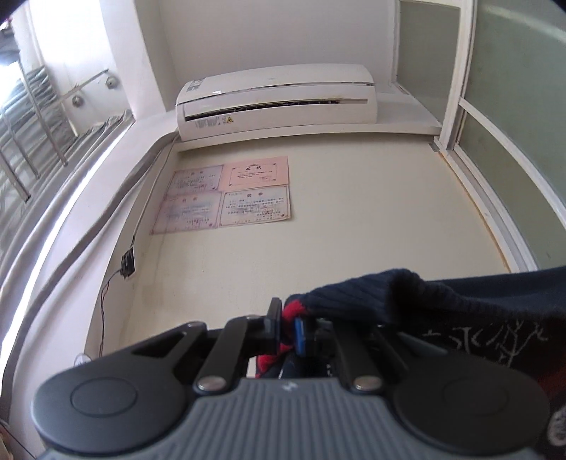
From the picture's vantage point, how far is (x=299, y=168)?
44.81 inches

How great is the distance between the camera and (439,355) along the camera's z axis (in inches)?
2.59

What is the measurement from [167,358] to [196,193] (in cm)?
111.4

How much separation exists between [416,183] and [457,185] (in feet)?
0.73

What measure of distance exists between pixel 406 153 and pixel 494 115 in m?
0.52

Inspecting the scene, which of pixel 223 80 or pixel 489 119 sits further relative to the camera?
pixel 223 80

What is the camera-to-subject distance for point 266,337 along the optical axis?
97mm

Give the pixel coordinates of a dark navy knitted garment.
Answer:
(442, 304)

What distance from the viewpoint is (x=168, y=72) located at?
5.600 feet

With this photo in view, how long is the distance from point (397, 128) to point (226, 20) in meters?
1.57

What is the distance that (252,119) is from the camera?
1254 mm

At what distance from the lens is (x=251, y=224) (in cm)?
94.8

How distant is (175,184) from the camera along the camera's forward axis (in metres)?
1.15

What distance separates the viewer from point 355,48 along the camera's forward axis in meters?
1.57

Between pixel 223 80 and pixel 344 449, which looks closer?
pixel 344 449

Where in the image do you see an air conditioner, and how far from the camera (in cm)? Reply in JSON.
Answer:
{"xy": [276, 96], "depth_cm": 115.9}

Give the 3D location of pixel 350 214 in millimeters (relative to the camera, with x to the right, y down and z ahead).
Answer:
(223, -100, 945)

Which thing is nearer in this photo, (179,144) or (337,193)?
(337,193)

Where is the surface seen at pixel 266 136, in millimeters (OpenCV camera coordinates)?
(-117, -548, 1296)
